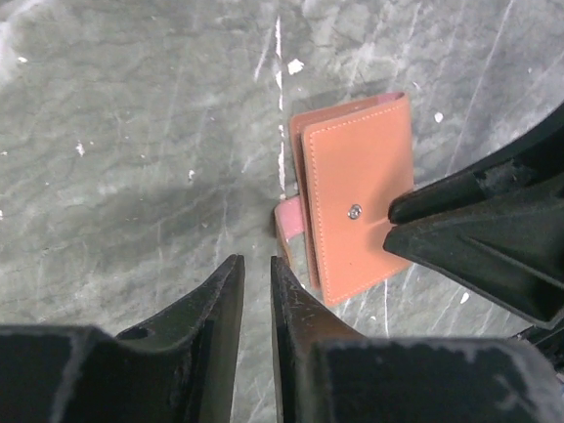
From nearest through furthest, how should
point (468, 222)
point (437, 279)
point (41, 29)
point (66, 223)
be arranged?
point (41, 29), point (66, 223), point (468, 222), point (437, 279)

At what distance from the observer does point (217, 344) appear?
8.2 cm

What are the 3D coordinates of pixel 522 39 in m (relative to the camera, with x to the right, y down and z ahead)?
(0.168, -0.120, 0.271)

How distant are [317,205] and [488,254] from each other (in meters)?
0.084

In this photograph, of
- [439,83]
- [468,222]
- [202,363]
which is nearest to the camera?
[202,363]

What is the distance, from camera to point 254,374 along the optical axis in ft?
0.746

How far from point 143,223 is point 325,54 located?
0.403 ft

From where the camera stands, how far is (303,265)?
224 millimetres

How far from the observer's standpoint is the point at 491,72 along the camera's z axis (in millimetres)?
263

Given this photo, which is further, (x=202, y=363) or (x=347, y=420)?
(x=202, y=363)

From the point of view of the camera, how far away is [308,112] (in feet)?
0.653

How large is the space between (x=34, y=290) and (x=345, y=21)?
192mm

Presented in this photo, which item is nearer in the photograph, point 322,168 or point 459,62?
point 322,168

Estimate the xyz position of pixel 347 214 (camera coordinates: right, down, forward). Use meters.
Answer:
(0.035, 0.002, 0.205)

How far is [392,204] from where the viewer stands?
21.7cm

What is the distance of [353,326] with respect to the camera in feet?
0.855

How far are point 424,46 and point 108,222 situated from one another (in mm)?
199

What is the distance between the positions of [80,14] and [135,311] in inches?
5.01

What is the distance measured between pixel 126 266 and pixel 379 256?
13.9cm

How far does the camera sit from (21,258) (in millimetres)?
150

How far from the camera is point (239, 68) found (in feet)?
0.575

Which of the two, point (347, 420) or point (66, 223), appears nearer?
point (347, 420)

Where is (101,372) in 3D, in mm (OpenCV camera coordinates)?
(-17, 15, 35)
